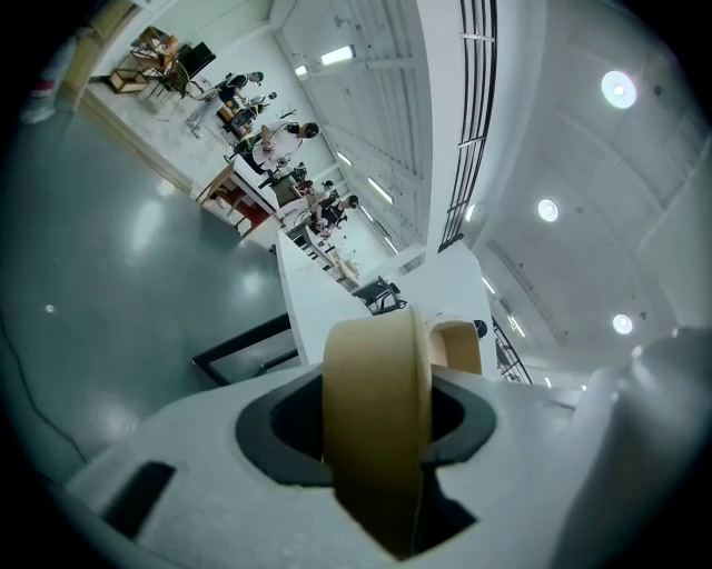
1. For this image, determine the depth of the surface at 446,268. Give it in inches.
Roughly 183.7 in
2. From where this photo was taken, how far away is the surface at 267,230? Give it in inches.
Roughly 123.8 in
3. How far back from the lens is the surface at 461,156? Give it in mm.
Roughly 2272 mm
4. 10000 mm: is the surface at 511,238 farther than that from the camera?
No
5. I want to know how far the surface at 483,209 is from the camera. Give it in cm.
Roughly 468.3 cm
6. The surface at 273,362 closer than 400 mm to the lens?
No
